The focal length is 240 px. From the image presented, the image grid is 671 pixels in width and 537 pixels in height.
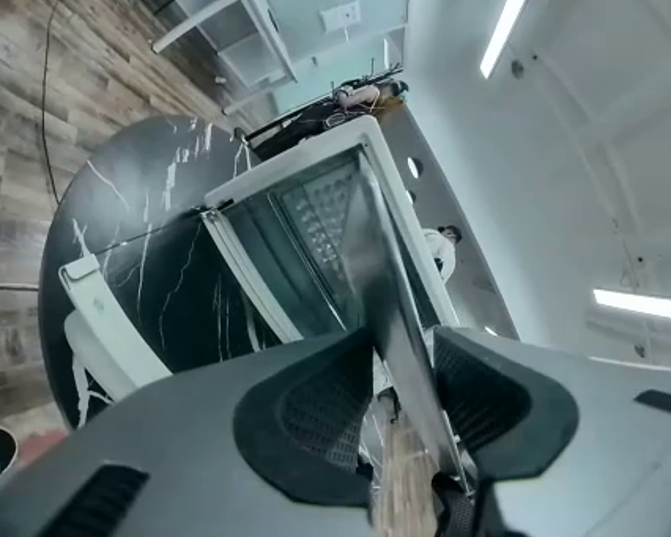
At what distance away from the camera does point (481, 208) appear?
2.982 meters

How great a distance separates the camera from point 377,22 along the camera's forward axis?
199.5 centimetres

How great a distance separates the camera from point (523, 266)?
9.614 feet

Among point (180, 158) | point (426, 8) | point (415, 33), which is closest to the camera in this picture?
point (180, 158)

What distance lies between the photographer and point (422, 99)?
117.74 inches

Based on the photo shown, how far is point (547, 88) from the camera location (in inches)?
66.40

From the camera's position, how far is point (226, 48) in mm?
1925

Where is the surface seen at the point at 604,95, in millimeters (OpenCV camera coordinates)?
(2760, -1724, 1017)

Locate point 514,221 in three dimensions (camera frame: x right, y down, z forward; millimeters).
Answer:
(2694, -629, 2899)

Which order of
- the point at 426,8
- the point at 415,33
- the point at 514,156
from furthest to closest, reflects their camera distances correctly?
the point at 514,156 > the point at 415,33 > the point at 426,8

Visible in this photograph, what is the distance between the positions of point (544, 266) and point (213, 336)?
13.900 feet

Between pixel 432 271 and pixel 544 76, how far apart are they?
366.7 cm

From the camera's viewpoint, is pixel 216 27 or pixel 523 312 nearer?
pixel 216 27

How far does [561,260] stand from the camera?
2.690 meters

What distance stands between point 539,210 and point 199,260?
414.7 centimetres

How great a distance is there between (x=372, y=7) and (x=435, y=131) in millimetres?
2004

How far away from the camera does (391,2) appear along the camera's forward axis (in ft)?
5.550

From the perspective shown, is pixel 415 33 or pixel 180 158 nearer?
pixel 180 158

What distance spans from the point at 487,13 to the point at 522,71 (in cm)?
113.9

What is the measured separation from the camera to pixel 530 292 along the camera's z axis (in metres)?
2.937

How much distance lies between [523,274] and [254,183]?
3.961m

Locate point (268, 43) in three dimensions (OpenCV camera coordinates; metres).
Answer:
(-0.604, -1.573, 1.285)
